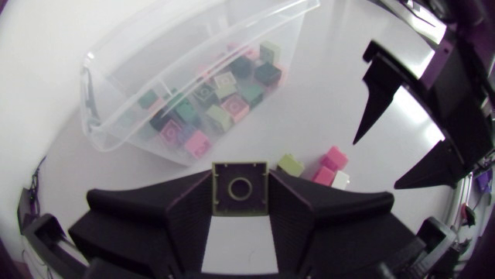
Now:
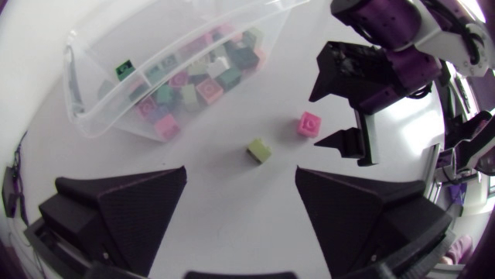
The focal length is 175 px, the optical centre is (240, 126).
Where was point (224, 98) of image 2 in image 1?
[250, 116]
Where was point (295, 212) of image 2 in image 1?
hidden
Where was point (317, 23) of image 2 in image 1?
[331, 34]
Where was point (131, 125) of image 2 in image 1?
[153, 143]
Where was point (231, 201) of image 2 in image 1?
[263, 223]
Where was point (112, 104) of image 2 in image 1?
[130, 114]
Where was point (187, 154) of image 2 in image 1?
hidden
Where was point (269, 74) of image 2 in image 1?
[292, 89]
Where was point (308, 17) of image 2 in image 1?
[322, 29]
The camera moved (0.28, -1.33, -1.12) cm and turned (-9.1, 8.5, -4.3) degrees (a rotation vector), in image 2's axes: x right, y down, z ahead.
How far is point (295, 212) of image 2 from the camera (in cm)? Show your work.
Same point in image 1: hidden, so can't triangulate
Estimated depth ≈ 23.7 cm
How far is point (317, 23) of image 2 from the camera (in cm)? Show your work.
Same point in image 1: (331, 34)
Lens distortion: too large to triangulate
Estimated depth ≈ 37.6 cm
